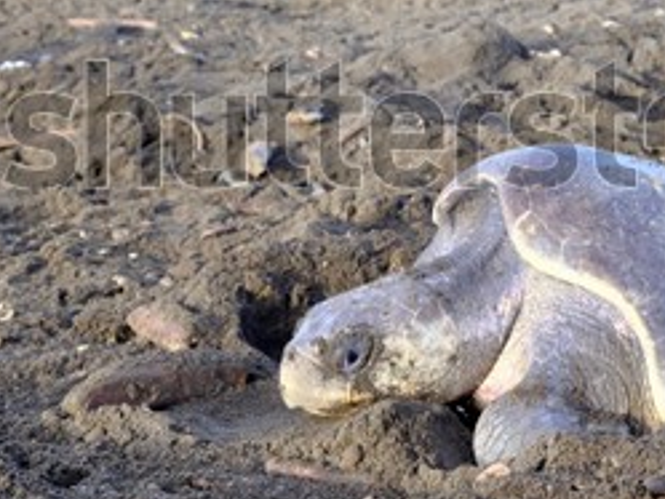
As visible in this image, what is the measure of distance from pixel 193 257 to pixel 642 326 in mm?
1375

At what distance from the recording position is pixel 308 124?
16.5ft

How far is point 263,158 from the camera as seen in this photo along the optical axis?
15.5 feet

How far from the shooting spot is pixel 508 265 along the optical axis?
10.4 ft

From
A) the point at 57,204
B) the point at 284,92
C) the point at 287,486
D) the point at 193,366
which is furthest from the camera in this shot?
the point at 284,92

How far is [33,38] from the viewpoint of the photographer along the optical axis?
604 cm

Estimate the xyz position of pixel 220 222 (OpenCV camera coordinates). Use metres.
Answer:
(-0.30, -0.07, 4.34)

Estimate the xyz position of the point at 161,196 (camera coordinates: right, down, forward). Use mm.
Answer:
(-477, -151, 4573)

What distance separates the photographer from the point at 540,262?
10.1 ft

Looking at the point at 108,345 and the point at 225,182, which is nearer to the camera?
the point at 108,345

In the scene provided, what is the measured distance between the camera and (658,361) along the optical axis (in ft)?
9.85

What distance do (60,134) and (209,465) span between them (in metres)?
2.27

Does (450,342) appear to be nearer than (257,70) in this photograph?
Yes

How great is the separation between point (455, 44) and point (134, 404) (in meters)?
2.65

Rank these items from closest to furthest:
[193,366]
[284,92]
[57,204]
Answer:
1. [193,366]
2. [57,204]
3. [284,92]

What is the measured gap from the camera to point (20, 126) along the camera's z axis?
16.8ft

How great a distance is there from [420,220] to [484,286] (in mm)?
1058

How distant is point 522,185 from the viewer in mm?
3181

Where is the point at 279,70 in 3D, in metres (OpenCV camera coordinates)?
(-0.19, -0.62, 5.61)

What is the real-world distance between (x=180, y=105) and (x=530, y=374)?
7.97 feet

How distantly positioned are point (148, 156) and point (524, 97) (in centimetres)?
123

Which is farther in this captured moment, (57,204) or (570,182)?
(57,204)

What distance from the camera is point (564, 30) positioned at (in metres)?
6.06
